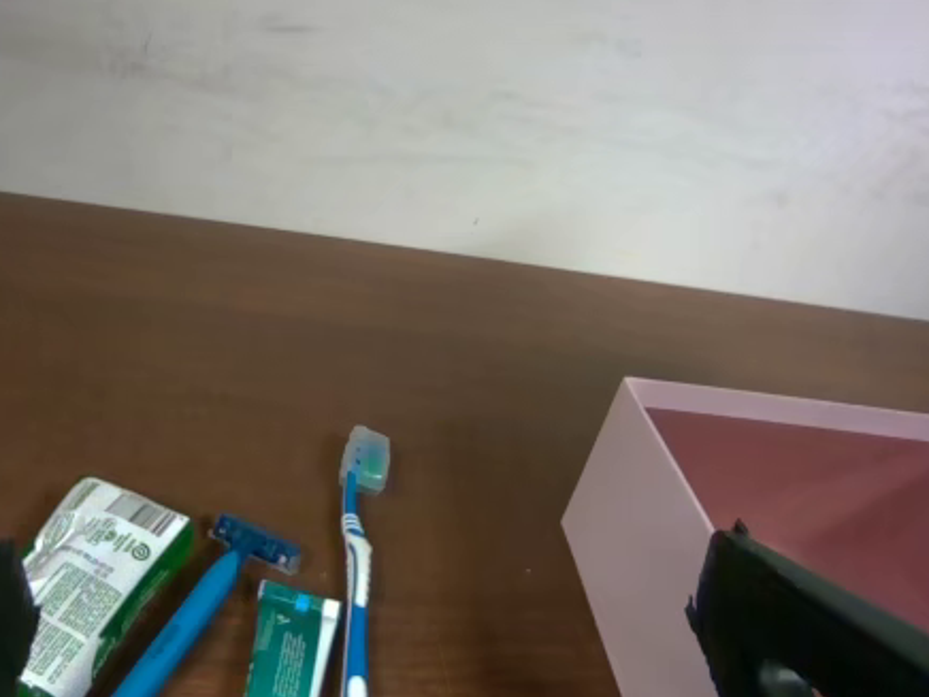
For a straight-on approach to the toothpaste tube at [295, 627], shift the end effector 0.029 metres left and 0.149 metres down.
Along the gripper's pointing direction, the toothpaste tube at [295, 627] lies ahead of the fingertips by 0.118 metres.
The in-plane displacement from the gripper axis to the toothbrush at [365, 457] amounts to 0.003 metres left and 0.144 metres down.
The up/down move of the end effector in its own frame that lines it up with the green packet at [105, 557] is 0.116 metres down.
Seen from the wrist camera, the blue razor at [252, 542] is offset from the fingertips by 0.051 metres left.
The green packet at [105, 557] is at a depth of 0.254 metres.
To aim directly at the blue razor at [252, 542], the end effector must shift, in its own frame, down.
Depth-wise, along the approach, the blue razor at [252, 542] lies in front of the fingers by 0.157 metres.
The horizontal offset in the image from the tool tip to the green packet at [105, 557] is 0.097 metres left.
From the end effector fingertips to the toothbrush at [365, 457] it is 0.263 metres.
